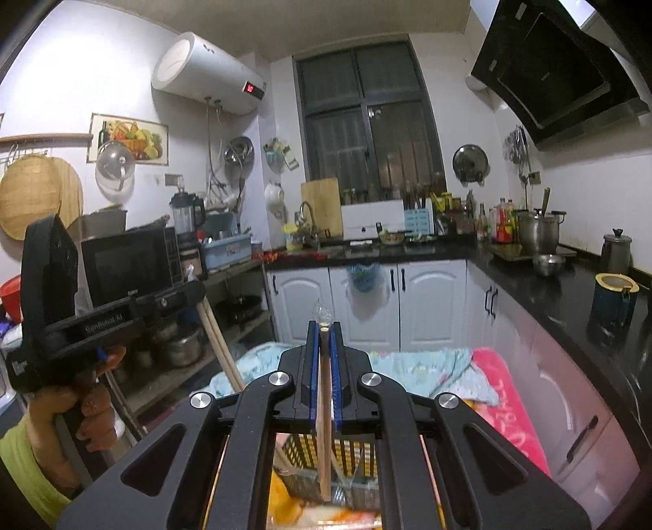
<question>Could you tell me how far apart the surface at [243, 274] and the surface at [192, 73] really are?</question>
<answer>Around 5 feet</answer>
<question>Can you tell how far the surface at [243, 274] is from the camera?</question>
<answer>Around 6 feet</answer>
<question>please estimate depth for the surface at [367, 247]</question>
<answer>Around 6 feet</answer>
<question>In this image, is the surface at [202, 173] over 2 feet away from the camera? Reply YES or NO.</question>
<answer>YES</answer>
<question>I'd like to know which is nearer the camera: the surface at [182, 85] or the surface at [185, 188].</question>
<answer>The surface at [182, 85]</answer>
<question>depth from camera for the surface at [192, 73]</question>
<answer>Around 3 feet</answer>
<question>Is the surface at [256, 285] in excess of 2 feet from the lens? Reply YES or NO.</question>
<answer>YES</answer>
